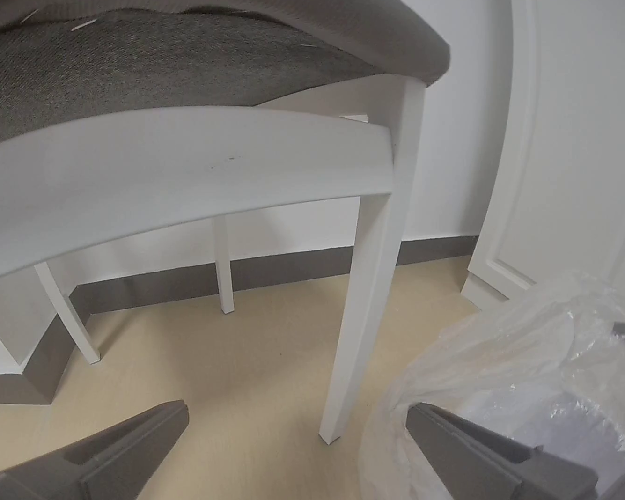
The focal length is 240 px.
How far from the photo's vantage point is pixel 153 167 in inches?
2.52

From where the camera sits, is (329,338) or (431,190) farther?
(431,190)

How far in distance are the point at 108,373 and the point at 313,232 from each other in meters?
0.58

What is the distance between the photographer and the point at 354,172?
12.0 centimetres

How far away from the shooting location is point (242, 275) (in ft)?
2.02

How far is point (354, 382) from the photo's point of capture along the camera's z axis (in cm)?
21.9

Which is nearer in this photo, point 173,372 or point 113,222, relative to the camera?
point 113,222

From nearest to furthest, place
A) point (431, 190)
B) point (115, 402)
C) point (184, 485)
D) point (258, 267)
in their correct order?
point (184, 485) → point (115, 402) → point (258, 267) → point (431, 190)

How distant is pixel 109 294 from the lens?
0.48 metres

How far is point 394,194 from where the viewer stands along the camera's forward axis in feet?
0.48

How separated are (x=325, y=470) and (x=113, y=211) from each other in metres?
0.38

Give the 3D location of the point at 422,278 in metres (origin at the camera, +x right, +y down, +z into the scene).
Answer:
(0.365, 0.086, 0.761)

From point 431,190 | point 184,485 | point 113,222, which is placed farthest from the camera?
point 431,190

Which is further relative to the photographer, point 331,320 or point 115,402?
point 331,320

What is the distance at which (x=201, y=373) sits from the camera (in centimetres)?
38.0

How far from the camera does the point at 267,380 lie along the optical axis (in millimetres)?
384

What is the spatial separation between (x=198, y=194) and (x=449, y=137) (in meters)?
0.85

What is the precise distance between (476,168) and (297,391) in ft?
3.06

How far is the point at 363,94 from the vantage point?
0.450 feet

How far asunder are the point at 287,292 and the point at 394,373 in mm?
340

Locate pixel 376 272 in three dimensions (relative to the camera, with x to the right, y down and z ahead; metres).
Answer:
(0.044, 0.015, 0.166)

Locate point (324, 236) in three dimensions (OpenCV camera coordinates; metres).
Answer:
(0.032, -0.037, 0.675)
